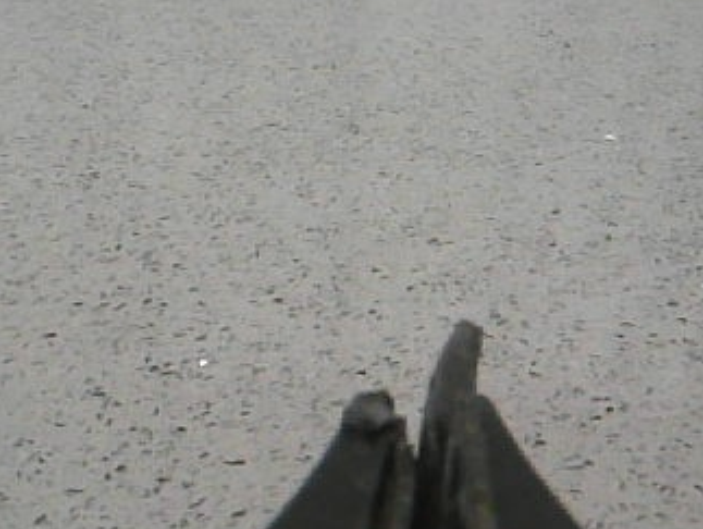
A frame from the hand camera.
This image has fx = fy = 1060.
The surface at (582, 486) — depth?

8.3 inches

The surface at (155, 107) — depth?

15.2 inches

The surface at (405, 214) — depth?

12.3 inches

